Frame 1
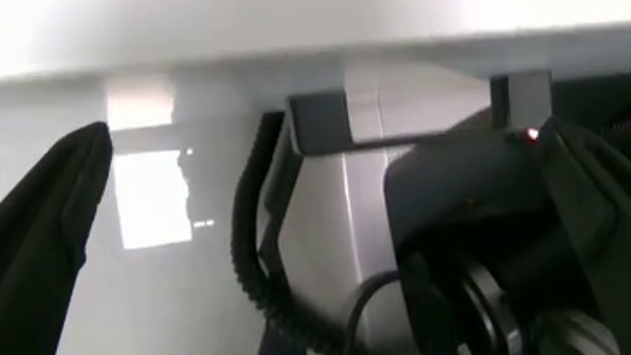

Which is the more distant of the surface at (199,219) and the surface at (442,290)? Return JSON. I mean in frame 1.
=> {"result": "surface at (199,219)"}
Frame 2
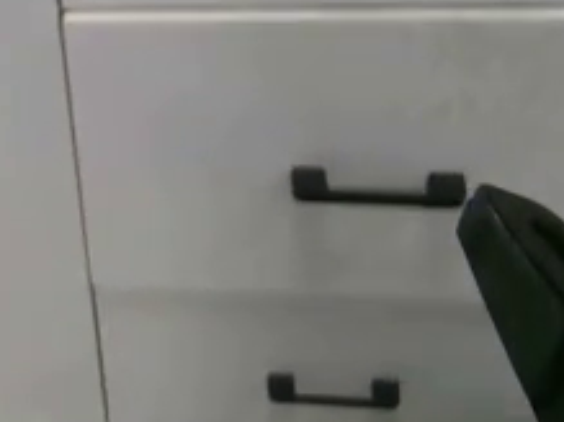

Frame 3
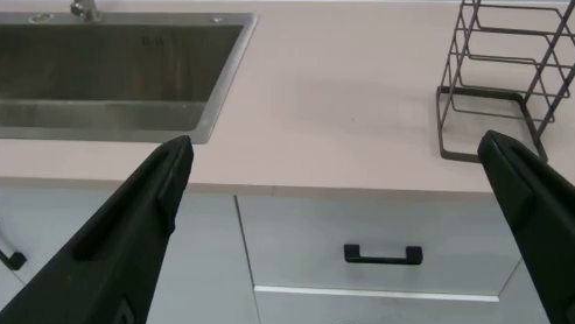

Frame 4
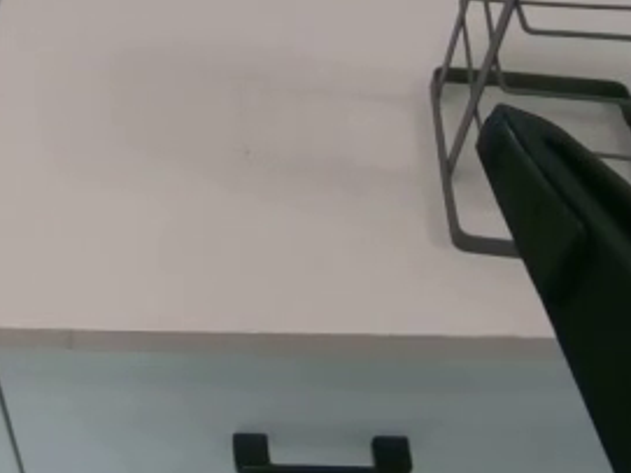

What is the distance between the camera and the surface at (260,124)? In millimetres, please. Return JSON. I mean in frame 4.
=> {"result_mm": 450}
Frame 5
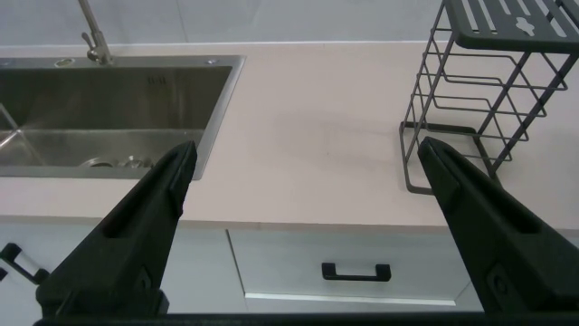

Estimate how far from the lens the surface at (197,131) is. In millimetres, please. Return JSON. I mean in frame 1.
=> {"result_mm": 584}
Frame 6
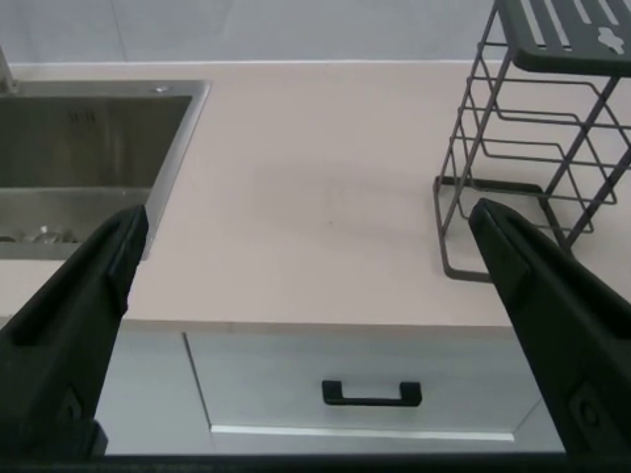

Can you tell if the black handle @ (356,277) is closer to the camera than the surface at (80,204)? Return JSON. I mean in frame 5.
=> {"result": false}
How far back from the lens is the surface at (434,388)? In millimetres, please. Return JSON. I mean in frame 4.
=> {"result_mm": 417}
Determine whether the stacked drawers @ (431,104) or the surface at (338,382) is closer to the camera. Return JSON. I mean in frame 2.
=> {"result": "stacked drawers @ (431,104)"}
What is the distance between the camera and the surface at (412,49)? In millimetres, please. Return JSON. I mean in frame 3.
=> {"result_mm": 639}
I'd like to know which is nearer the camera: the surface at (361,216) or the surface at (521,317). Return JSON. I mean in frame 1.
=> {"result": "surface at (361,216)"}
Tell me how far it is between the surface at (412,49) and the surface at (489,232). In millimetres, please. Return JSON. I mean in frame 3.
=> {"result_mm": 340}
